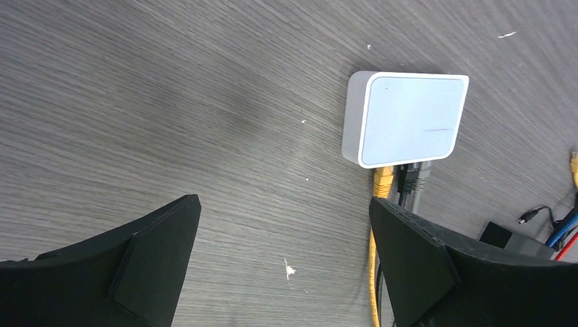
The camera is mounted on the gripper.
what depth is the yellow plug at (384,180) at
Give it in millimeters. 241mm
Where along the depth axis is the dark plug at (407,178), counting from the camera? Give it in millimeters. 253mm
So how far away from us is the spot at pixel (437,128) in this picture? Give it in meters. 0.236m
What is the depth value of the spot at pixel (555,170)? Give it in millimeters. 395mm
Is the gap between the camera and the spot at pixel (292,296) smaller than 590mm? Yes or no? Yes
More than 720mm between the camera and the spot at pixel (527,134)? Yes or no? No
